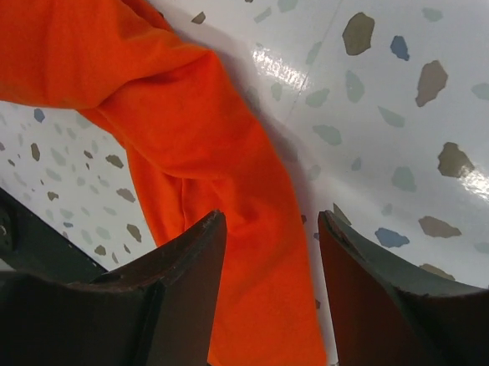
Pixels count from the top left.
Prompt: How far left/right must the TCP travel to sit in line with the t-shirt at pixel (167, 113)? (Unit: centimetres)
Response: Left by 5.6 cm.

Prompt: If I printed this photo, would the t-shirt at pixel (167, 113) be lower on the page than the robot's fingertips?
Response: No.

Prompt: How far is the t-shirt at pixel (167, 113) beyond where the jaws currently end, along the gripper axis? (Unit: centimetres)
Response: Roughly 5.8 cm.

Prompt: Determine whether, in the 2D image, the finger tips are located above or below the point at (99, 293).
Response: Above.

